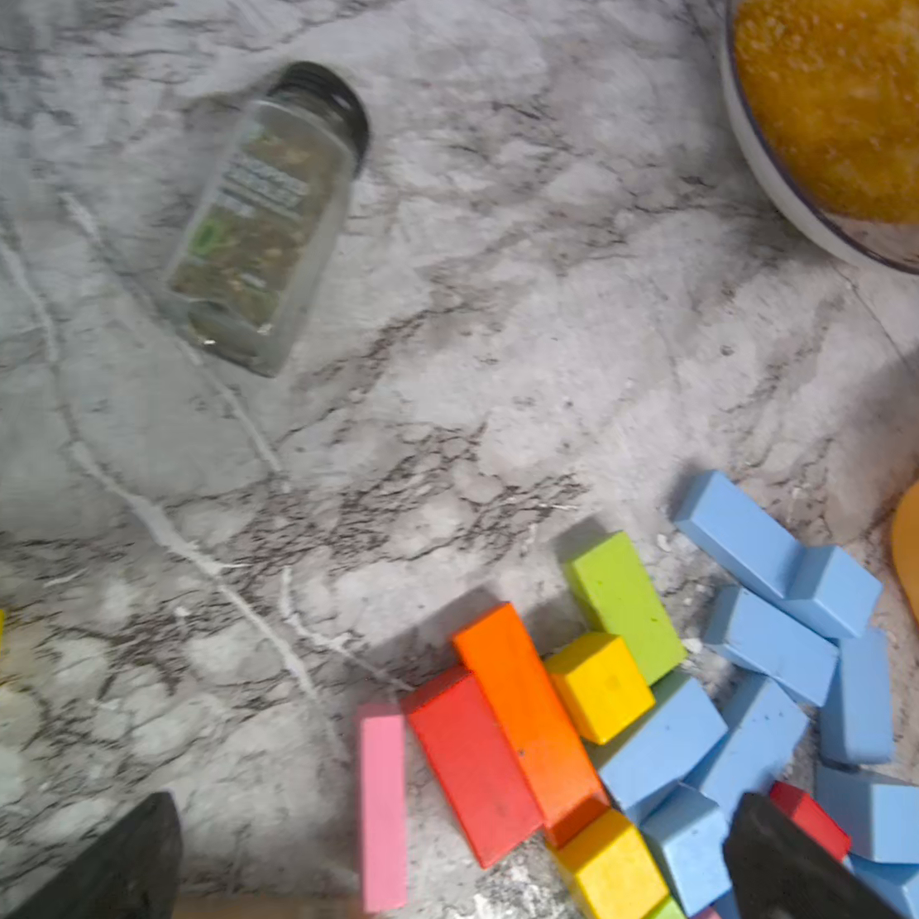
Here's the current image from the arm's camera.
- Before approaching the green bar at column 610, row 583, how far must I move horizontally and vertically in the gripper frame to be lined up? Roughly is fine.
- right 0.07 meters; down 0.05 meters
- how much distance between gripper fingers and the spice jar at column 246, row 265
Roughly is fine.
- about 0.17 meters
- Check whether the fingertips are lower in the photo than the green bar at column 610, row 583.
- yes
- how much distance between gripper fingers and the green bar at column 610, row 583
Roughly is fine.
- about 0.16 meters
